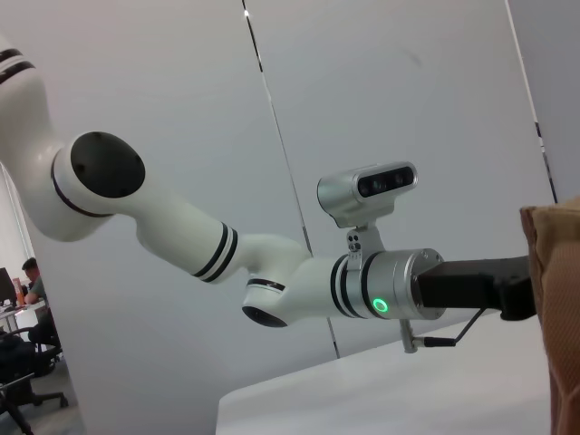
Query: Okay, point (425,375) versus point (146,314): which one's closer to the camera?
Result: Going with point (425,375).
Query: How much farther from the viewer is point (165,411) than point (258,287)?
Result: It's 0.28 metres farther away.
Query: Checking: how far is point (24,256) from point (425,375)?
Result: I get 5.43 metres.
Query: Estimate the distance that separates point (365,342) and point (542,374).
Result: Roughly 0.32 metres.
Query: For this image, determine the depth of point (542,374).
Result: Somewhere near 0.61 metres.
